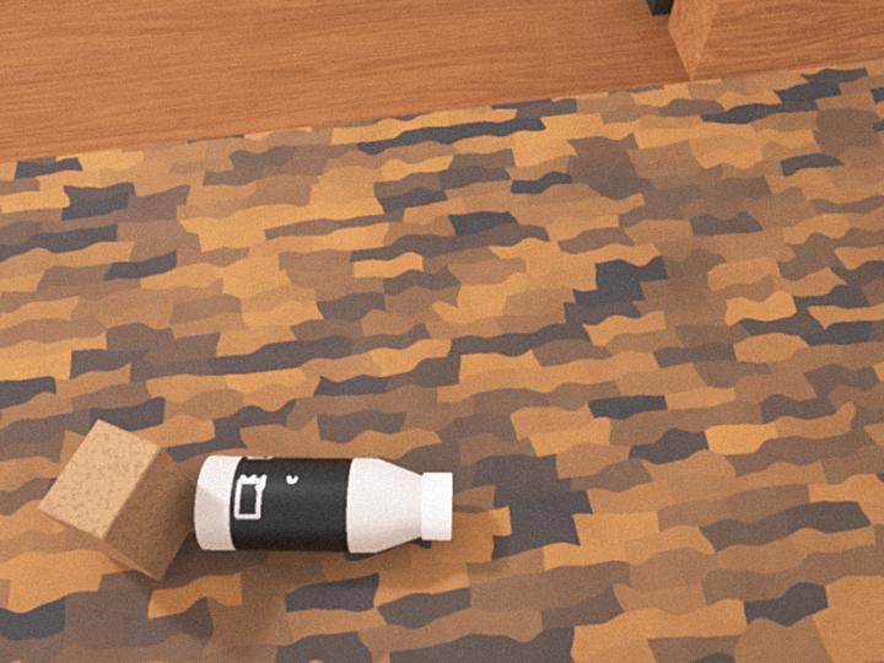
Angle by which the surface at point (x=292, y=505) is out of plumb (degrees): 71 deg
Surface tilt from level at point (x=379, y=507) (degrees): 28 deg
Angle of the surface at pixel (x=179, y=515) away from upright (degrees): 0 deg
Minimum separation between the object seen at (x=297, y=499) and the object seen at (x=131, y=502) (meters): 0.007 meters
